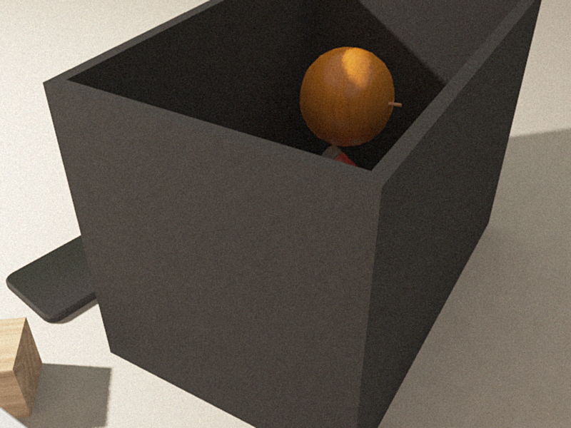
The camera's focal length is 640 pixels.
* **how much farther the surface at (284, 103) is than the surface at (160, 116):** 0.27 m
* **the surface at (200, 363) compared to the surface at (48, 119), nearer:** The surface at (200, 363)
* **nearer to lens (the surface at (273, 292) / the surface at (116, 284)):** The surface at (273, 292)
